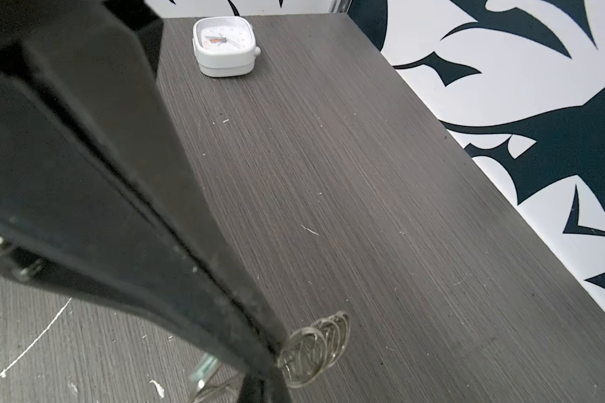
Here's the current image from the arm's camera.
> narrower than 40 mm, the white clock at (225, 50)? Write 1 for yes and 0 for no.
0
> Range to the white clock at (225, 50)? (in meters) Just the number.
0.459
